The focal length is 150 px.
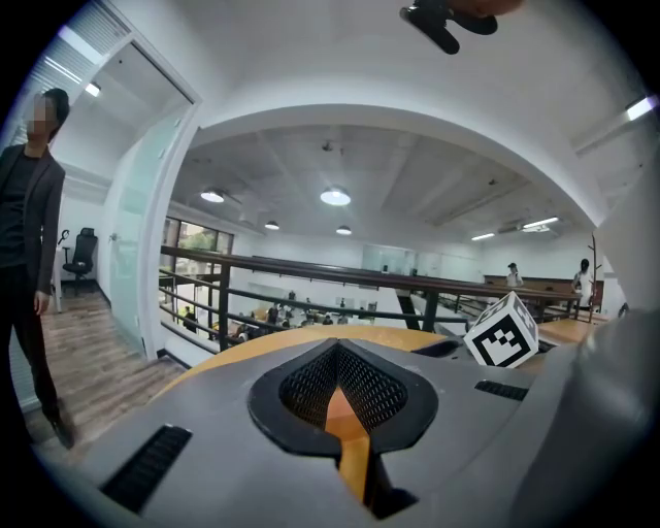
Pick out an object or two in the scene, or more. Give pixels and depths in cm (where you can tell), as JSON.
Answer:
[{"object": "dark metal railing", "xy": [310, 271], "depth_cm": 83.4}, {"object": "glass partition", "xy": [130, 248]}, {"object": "black office chair", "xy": [81, 257]}, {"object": "pale ceiling", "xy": [413, 176], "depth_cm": 344.9}]

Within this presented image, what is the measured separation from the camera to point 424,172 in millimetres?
3197

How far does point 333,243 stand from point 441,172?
4.34 metres

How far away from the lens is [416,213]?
5.36 m

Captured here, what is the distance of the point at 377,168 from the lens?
3309mm

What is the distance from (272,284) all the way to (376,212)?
16.466 feet

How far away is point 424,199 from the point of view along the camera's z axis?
170.22 inches

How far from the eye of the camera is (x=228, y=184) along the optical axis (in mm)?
3885

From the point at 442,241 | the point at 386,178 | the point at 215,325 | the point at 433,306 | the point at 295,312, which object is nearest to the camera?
the point at 433,306

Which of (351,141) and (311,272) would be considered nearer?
(311,272)

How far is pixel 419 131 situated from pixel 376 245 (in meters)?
5.39

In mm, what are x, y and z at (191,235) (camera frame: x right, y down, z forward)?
(-4614, -902, 3968)

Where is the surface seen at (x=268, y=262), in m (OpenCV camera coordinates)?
(-0.384, -0.006, 0.871)

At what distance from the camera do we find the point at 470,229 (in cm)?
531.5

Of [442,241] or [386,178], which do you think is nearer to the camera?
[386,178]

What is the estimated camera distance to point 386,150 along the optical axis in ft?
8.91

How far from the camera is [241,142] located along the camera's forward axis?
2487 mm

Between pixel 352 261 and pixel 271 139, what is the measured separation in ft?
15.70
